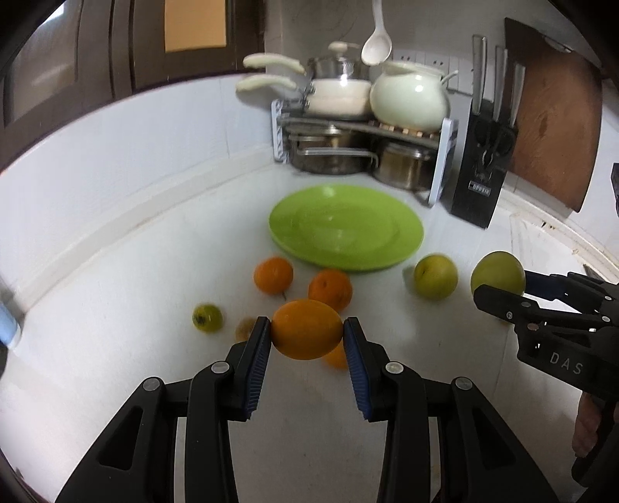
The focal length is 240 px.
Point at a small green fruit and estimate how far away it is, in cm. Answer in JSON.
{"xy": [435, 274], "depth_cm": 20.9}
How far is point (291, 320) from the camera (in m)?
0.112
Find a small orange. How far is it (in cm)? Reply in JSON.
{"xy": [306, 329], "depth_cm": 11.0}
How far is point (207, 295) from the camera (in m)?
0.247
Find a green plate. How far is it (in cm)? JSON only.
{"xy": [349, 228], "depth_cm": 33.2}
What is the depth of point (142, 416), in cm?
4.6
